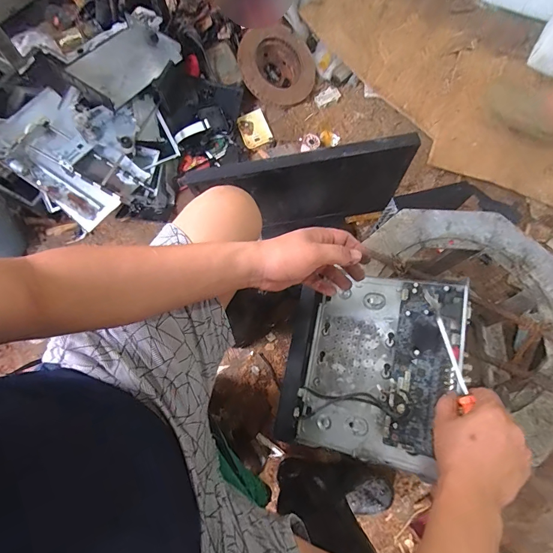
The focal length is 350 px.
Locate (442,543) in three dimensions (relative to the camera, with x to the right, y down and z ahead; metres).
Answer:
(0.137, 0.220, 0.285)

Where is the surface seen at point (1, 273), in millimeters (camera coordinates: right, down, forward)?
(-232, -3, 293)

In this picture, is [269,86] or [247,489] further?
[269,86]

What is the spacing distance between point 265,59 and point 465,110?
637 mm

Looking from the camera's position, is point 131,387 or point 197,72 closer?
point 131,387

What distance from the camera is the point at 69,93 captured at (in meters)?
0.890

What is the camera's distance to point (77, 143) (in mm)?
890

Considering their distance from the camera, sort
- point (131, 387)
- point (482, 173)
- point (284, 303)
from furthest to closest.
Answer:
point (482, 173)
point (284, 303)
point (131, 387)

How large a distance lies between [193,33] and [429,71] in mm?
738

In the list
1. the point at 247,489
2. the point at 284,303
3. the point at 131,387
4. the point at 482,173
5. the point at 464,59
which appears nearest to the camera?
the point at 131,387

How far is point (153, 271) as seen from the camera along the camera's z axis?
0.343 m

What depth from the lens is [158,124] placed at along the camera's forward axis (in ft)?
3.163

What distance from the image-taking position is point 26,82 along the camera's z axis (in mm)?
1033

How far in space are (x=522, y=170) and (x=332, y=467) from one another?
3.163 ft

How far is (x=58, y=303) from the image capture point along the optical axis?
1.034 feet

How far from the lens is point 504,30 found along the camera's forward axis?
45.49 inches

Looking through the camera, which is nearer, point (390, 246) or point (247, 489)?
point (247, 489)

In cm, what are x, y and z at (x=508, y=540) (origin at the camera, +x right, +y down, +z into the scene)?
(42.0, 47.7, 62.7)

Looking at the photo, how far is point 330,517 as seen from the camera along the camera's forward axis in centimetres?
54.2

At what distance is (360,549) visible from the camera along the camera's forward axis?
482mm

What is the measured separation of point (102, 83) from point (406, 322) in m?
0.947

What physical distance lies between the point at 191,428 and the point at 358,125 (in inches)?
40.13

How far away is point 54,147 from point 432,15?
1272mm
